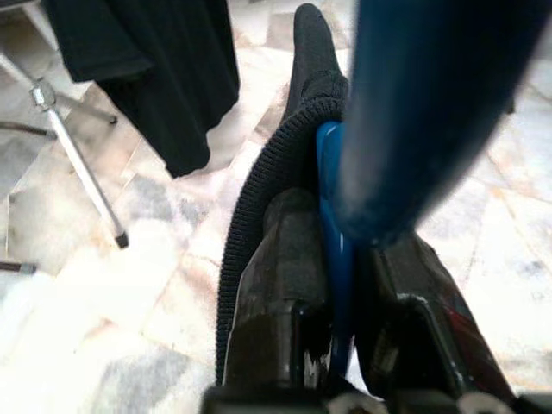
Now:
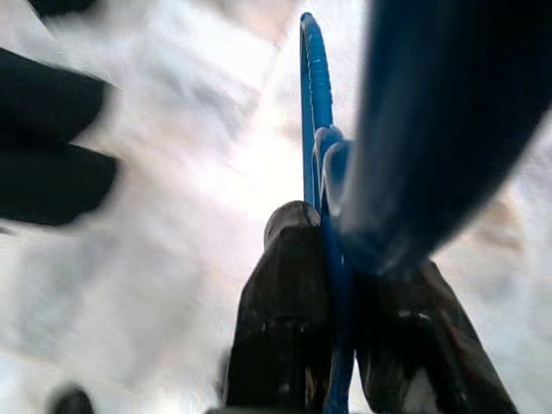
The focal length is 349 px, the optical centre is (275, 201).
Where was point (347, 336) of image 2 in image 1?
on the gripper
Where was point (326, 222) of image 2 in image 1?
on the gripper
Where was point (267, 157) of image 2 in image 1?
hidden
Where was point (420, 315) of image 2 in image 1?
on the gripper
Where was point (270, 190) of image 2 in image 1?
hidden
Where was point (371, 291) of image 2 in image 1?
on the gripper
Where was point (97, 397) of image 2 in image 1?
out of view
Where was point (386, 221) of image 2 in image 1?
on the gripper
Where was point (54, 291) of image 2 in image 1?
[137, 393]
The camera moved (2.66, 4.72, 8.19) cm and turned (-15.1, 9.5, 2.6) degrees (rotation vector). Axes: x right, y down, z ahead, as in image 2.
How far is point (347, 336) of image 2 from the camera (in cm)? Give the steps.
Match in image 1: it moves with the camera, so can't triangulate
Depth by eye ≈ 6.8 cm
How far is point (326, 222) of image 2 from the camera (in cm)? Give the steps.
Match in image 1: it moves with the camera, so can't triangulate
Depth by eye ≈ 7.9 cm
